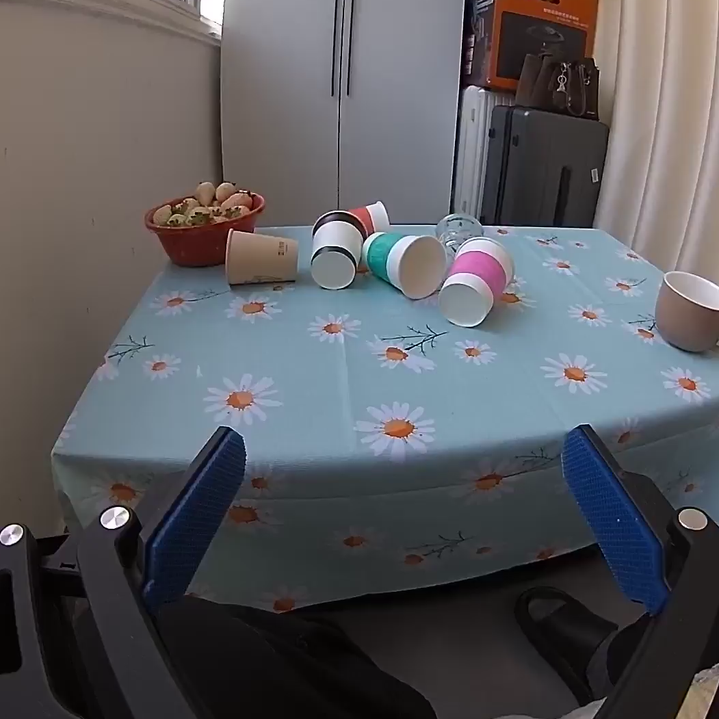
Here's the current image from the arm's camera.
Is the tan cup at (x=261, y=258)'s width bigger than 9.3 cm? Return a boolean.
false
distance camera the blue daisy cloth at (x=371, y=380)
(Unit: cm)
approximately 36.7 cm
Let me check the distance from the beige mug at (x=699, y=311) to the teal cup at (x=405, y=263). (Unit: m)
approximately 0.340 m
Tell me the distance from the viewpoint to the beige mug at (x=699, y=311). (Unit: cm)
approximately 38.5 cm
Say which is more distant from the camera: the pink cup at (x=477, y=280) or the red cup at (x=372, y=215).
the red cup
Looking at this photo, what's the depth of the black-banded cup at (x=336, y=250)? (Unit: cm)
approximately 48.5 cm
